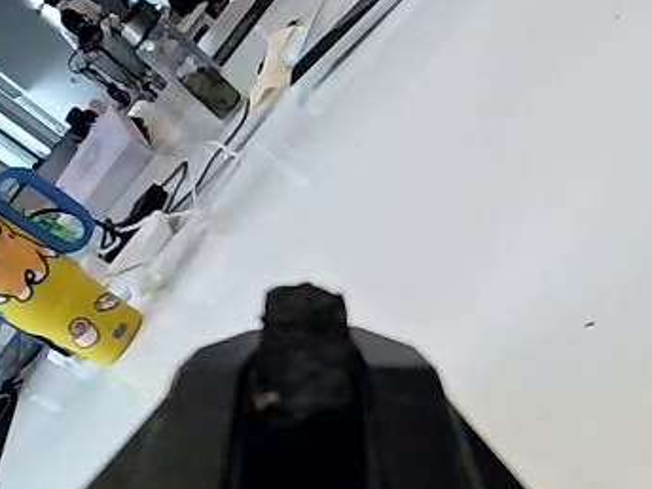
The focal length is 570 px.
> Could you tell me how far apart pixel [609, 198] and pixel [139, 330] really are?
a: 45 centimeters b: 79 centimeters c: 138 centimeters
a
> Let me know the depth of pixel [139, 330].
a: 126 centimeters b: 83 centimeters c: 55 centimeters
c
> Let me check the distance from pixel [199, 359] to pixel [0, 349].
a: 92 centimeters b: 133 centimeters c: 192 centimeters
b
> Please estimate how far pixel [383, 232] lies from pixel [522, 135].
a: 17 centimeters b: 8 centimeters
b
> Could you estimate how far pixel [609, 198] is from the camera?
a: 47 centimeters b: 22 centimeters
b
